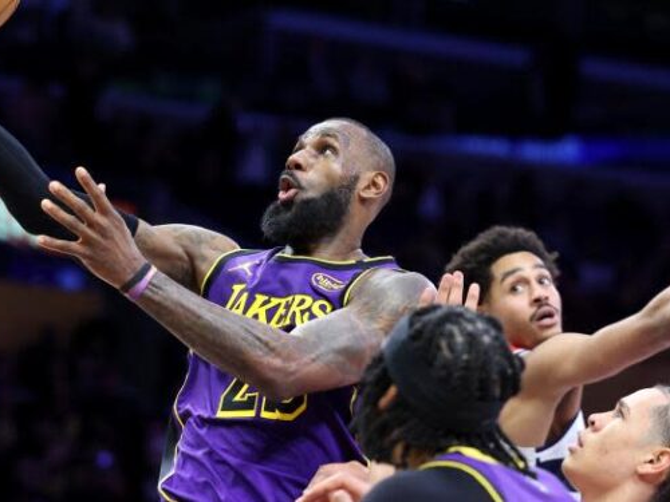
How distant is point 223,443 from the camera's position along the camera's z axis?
5.55 m

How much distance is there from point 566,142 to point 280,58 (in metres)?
3.81

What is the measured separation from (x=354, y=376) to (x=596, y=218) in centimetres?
1390

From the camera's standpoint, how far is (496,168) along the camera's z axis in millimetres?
20010

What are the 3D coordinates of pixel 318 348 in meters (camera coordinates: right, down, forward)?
(-0.05, 0.32, 5.22)

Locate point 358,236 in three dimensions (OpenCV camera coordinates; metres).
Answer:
(0.09, -0.06, 6.17)

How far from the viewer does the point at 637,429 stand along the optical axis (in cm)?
521

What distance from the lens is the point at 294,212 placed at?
6.04 metres

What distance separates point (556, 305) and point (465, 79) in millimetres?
16312

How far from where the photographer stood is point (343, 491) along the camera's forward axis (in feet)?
15.0

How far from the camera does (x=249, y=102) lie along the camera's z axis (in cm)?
1848

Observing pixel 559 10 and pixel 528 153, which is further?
pixel 559 10

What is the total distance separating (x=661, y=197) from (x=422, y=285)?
15.4 meters

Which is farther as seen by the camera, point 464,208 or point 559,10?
point 559,10

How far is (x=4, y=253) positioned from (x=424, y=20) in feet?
30.9

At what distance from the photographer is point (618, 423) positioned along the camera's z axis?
17.2 ft

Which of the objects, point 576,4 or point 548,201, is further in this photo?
point 576,4

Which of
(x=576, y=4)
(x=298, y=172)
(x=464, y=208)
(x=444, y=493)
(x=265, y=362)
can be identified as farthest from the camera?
(x=576, y=4)

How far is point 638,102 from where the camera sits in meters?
23.0

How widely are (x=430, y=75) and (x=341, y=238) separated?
51.6 feet

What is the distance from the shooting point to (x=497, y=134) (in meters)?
20.4

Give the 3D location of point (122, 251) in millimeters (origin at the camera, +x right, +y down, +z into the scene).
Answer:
(-647, 0, 4864)

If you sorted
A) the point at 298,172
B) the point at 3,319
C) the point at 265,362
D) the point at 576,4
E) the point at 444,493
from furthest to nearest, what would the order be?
the point at 576,4
the point at 3,319
the point at 298,172
the point at 265,362
the point at 444,493
